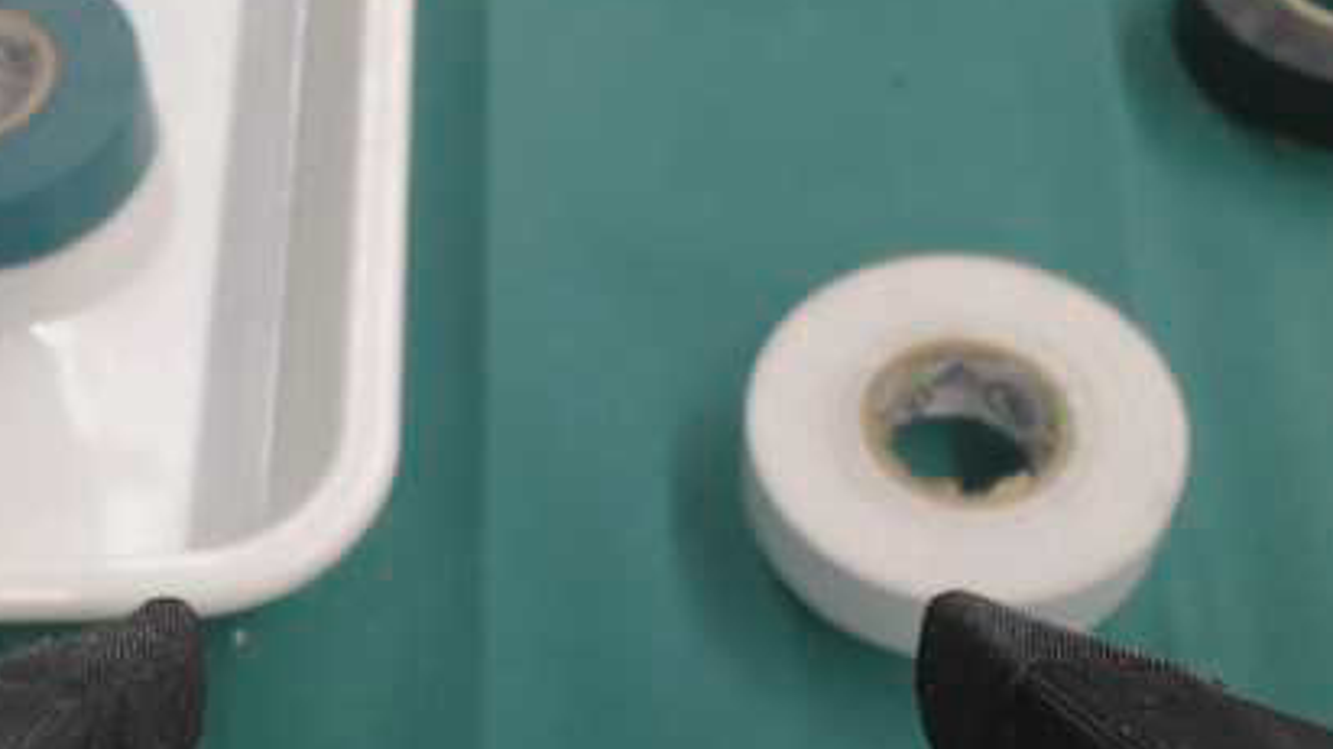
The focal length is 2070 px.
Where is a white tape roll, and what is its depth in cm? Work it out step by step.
Location: (925, 338)
Edges: (748, 480), (1184, 415)
Size in the image = sqrt((1184 - 748)^2 + (480 - 415)^2) = 441 px
True size: about 7.7 cm
Distance from the camera = focal length * true size / size in the image = 2070 * 7.7 / 441 = 36.1 cm
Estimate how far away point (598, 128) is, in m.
0.424
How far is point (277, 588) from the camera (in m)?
0.322
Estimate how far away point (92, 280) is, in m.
0.404
